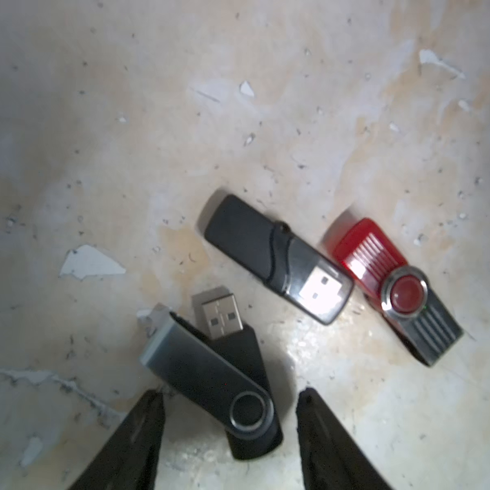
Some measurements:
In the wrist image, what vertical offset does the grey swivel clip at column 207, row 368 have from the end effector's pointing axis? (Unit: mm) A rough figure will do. 15 mm up
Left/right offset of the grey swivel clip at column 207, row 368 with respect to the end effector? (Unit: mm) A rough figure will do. 10 mm left
